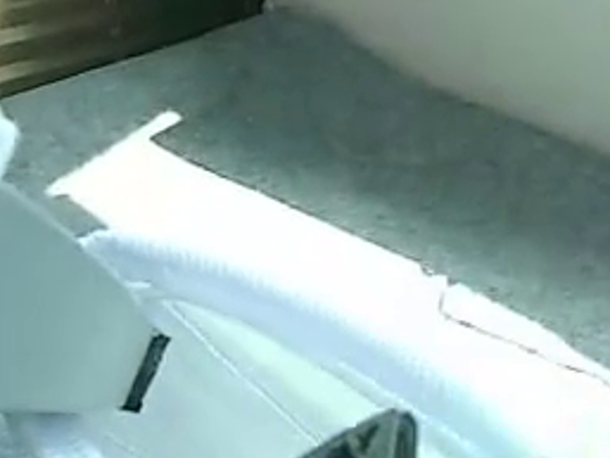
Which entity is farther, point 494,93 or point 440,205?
point 494,93

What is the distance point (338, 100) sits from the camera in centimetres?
64.9

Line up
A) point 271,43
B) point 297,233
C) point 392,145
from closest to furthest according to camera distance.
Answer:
point 297,233 → point 392,145 → point 271,43

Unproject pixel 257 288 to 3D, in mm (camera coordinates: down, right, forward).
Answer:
(9, -7, 163)

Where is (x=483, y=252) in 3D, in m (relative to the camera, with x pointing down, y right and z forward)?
(0.011, 0.083, 0.501)

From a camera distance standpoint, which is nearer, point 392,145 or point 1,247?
point 1,247

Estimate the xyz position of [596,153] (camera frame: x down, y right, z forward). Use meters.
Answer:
(-0.042, 0.159, 0.571)

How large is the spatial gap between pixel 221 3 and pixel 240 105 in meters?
0.156

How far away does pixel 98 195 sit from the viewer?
1.883ft

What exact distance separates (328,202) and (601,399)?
0.646ft

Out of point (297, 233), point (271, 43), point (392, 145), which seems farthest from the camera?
point (271, 43)

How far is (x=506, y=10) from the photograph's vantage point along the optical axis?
1.945 feet

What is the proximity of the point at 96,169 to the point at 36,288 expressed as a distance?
18.38 inches

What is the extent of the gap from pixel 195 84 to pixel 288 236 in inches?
7.28

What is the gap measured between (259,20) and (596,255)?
35.4 cm

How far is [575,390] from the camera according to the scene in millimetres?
413

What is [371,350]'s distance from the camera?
158 mm

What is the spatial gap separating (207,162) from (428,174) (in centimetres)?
12.0

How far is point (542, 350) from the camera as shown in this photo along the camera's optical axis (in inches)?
17.17

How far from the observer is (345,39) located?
0.723 metres

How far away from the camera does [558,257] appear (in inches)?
19.35

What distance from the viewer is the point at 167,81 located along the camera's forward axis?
68.5 cm
